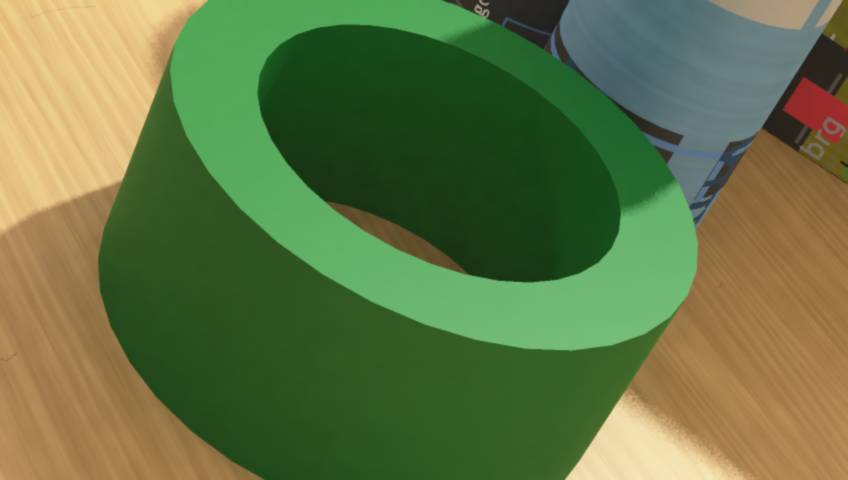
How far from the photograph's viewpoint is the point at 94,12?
0.424m

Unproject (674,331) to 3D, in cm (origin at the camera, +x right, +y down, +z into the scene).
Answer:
(5.8, 2.1, 41.9)

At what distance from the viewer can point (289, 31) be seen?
358 mm

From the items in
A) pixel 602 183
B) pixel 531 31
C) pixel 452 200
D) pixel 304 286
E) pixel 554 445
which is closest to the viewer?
pixel 304 286

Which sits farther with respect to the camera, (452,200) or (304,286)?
(452,200)

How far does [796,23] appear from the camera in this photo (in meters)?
0.386

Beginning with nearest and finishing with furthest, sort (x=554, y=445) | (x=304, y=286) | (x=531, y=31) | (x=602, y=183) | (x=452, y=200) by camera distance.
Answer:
(x=304, y=286), (x=554, y=445), (x=602, y=183), (x=452, y=200), (x=531, y=31)

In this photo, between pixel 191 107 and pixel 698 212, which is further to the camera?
pixel 698 212

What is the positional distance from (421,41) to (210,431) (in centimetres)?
9.8

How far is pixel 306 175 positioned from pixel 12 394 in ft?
0.319

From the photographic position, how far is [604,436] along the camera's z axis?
1.247 ft

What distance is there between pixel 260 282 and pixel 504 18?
16.6cm

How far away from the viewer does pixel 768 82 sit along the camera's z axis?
0.397 m

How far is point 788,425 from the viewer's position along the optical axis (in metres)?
0.409

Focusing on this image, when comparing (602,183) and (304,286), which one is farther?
(602,183)

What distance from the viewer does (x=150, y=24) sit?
43.0 centimetres

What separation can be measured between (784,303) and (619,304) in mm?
127

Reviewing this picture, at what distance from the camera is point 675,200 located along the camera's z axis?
0.368 metres

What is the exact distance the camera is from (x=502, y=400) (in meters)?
0.319

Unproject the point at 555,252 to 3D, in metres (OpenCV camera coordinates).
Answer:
(0.028, 0.003, 0.381)

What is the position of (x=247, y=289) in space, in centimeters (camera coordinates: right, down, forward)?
(-3.1, 0.9, 31.4)

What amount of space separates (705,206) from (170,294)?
149 millimetres

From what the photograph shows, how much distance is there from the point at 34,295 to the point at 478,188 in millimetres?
103
